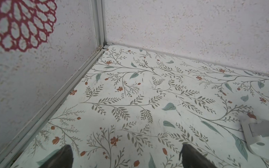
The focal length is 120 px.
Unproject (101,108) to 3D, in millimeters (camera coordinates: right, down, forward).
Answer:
(-70, 47, 237)

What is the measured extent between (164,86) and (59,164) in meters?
0.257

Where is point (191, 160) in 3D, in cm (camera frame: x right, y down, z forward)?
(4.0, 5.0, 8.3)

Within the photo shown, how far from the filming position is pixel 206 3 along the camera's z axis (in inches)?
13.26

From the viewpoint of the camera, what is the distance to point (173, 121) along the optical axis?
0.757 ft

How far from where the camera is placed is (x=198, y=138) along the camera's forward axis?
0.697 ft

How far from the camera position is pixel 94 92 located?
264 mm

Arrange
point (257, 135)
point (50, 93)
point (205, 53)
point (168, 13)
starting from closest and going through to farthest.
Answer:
point (257, 135), point (50, 93), point (168, 13), point (205, 53)

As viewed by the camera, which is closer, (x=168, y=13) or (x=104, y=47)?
(x=168, y=13)

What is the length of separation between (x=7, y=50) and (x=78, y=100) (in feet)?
0.463

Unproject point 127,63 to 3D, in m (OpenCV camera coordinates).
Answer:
(-0.021, -0.057, 0.351)

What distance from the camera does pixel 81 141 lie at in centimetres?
18.9

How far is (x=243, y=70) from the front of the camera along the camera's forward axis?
371 mm

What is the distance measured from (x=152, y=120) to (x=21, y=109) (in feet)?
0.882

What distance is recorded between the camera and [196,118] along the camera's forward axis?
239 mm

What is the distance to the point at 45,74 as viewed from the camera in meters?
0.267

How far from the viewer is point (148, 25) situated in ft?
1.329

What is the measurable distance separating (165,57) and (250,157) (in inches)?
11.23

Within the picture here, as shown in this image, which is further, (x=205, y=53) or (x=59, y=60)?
(x=205, y=53)

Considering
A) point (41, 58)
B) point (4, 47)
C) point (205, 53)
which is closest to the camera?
point (4, 47)

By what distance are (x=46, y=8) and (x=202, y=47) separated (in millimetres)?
452

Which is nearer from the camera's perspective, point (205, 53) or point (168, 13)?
point (168, 13)

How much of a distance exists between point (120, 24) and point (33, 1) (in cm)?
26.2
